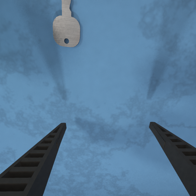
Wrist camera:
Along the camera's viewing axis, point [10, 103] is 12 centimetres out.
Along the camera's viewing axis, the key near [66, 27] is 9 centimetres out.
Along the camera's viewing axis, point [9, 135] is 13 centimetres out.
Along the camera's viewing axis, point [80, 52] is 10 centimetres out.
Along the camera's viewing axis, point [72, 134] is 13 centimetres out.
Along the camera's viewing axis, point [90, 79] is 11 centimetres out.
